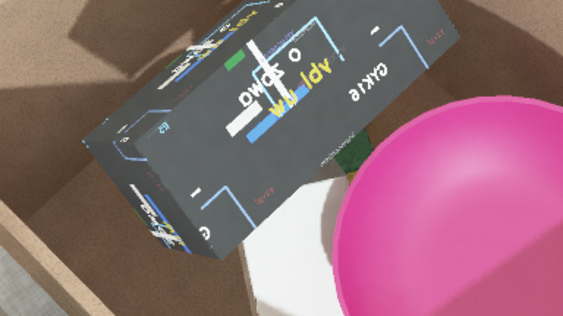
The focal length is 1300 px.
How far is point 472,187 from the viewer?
720mm

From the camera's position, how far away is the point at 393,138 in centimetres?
69.6

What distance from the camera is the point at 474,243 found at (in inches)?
28.08

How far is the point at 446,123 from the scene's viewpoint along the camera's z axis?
2.305 feet

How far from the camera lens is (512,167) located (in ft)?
2.345

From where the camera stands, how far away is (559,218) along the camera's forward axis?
70.9cm
